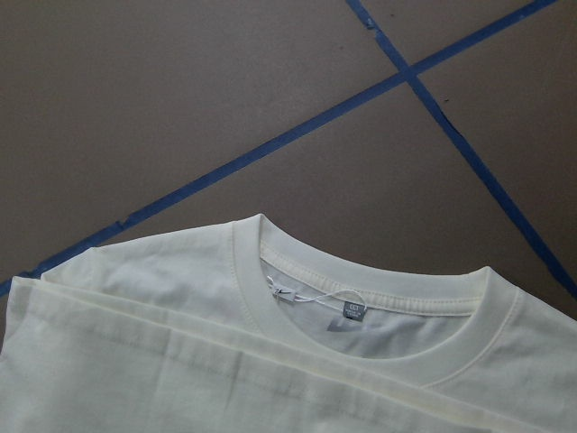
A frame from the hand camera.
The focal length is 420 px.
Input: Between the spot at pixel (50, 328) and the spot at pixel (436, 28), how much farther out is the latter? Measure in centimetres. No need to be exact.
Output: About 6 cm further away.
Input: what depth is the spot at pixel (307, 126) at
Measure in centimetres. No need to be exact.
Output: Approximately 34 cm.
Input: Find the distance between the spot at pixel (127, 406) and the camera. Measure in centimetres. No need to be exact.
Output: Maybe 29 cm.
